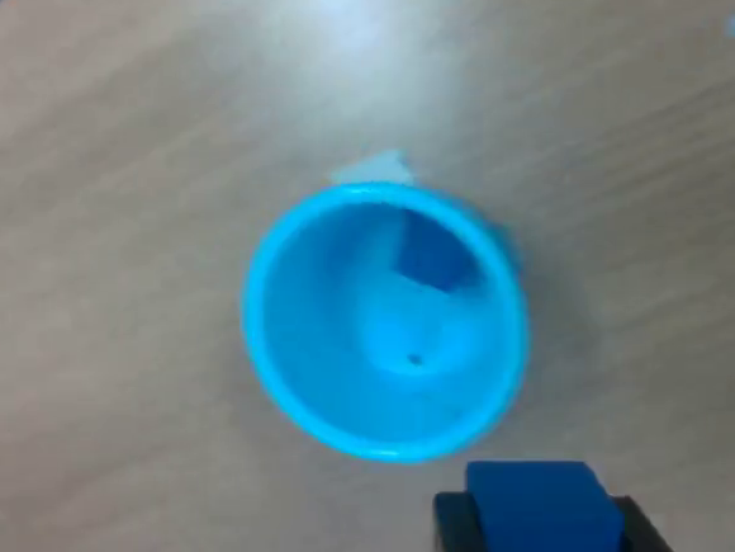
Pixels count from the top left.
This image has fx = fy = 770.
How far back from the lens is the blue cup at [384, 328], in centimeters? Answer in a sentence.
From where the picture was taken, the blue cup at [384, 328] is about 33.7 centimetres away.
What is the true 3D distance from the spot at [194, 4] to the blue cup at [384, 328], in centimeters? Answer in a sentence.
The vector from the spot at [194, 4] to the blue cup at [384, 328] has a length of 15.9 centimetres.
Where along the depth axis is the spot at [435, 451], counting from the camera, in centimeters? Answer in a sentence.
The z-distance from the camera to the spot at [435, 451] is 27.3 centimetres.
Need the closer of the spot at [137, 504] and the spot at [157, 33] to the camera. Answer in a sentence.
Of the spot at [137, 504] and the spot at [157, 33], the one in front from the camera's view is the spot at [157, 33].
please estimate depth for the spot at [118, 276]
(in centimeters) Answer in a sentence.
The estimated depth of the spot at [118, 276] from the camera is 36.8 centimetres.
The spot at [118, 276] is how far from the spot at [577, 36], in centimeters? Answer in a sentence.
Between the spot at [577, 36] and the spot at [118, 276], the distance is 22.9 centimetres.
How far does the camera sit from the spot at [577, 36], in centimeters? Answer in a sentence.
Relative to the camera, the spot at [577, 36] sits at a depth of 30.0 centimetres.
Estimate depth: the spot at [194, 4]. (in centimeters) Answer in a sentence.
The spot at [194, 4] has a depth from the camera of 33.1 centimetres.
